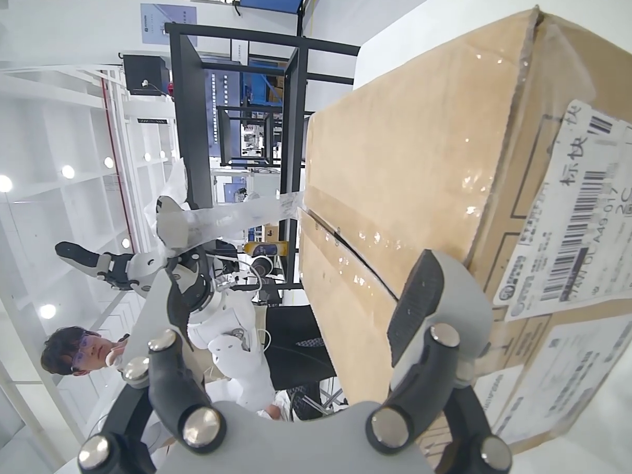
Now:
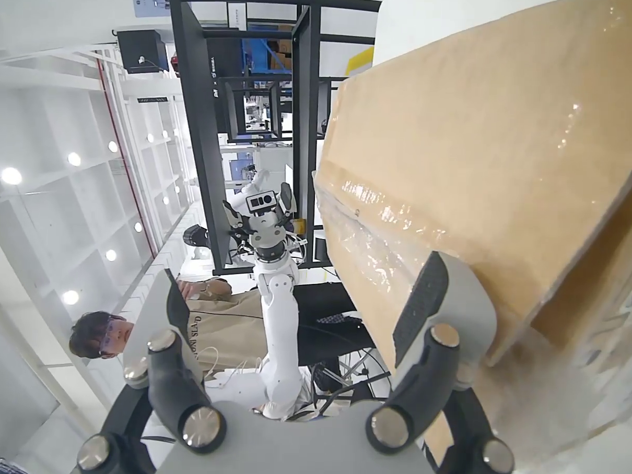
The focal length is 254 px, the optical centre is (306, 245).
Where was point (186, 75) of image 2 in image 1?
[180, 101]
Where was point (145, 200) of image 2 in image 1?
[136, 216]
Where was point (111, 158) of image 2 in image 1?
[106, 174]
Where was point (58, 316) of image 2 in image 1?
[33, 330]
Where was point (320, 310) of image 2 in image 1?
[298, 333]
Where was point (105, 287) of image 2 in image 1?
[84, 303]
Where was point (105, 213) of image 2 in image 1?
[92, 227]
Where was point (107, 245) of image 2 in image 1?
hidden
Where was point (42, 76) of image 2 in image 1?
[45, 90]
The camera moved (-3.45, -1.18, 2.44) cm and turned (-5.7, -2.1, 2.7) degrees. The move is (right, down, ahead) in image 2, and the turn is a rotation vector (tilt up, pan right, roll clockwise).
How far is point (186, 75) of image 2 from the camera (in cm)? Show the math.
Match in image 1: (180, 101)
Lens distortion: too large to triangulate
Depth ≈ 62.5 cm
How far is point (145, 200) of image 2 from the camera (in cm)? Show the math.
Match in image 1: (136, 216)
Lens distortion: small
With the camera's turn undone = (136, 216) rotated by (5.7, 2.1, -2.7) degrees = (145, 199)
Disparity in y = 199 − 200 = -1 px, too small to triangulate
Depth ≈ 491.7 cm
